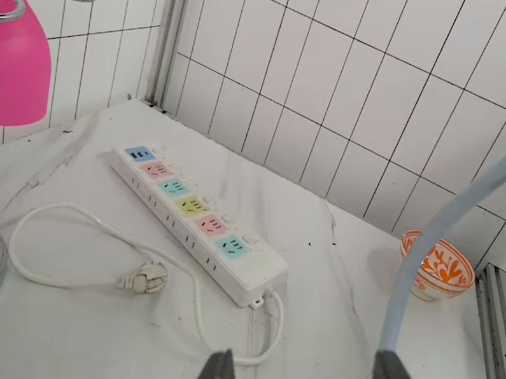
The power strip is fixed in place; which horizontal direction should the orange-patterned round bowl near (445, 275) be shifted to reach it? Left
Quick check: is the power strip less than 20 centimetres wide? Yes
